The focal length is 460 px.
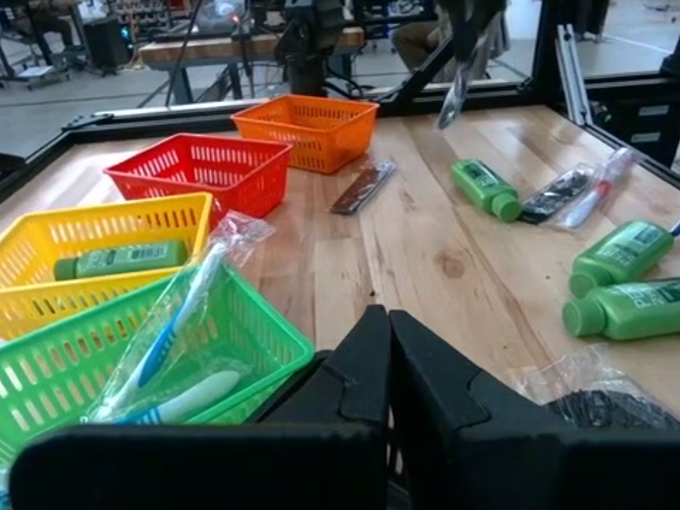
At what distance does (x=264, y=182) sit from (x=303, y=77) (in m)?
0.26

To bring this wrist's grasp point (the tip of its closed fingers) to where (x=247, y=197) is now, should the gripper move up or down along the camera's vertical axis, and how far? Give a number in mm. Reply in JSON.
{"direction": "up", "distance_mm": 82}

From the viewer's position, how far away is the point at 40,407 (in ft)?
0.95

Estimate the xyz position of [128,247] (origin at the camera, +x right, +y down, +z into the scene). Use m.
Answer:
(-0.204, -0.007, 0.442)

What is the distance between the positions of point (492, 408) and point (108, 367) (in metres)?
0.31

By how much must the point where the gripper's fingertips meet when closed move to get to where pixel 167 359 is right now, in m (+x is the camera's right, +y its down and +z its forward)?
(-0.123, 0.048, 0.188)

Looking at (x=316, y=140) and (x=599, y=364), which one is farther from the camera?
(x=316, y=140)

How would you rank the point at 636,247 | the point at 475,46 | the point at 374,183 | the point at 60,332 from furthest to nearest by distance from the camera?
the point at 374,183 > the point at 475,46 > the point at 636,247 > the point at 60,332

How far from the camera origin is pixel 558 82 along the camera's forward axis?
2.684 feet

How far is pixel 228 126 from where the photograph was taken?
0.87 m

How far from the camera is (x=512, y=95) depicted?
84.9 cm

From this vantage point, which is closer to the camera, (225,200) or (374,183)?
(225,200)

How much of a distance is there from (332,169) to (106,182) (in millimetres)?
340

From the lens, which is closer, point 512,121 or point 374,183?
point 374,183

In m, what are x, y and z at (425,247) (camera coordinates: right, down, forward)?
(0.085, -0.008, 0.457)

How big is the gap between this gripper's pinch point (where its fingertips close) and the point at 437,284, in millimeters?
304

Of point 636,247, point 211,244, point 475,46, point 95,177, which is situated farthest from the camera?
point 95,177

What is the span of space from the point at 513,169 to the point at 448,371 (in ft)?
1.94

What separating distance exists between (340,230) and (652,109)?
0.74 meters

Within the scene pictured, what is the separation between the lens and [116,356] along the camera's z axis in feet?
1.03

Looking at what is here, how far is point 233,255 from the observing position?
32.5cm

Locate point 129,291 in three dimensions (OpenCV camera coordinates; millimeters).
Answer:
(-143, 25, 311)

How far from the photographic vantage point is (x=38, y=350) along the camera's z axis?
28.5 cm

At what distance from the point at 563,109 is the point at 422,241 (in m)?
0.52

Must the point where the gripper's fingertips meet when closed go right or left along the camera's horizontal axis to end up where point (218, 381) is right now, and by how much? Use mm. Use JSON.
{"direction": "left", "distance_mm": 91}

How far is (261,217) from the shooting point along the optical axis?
0.54 meters

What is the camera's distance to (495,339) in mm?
334
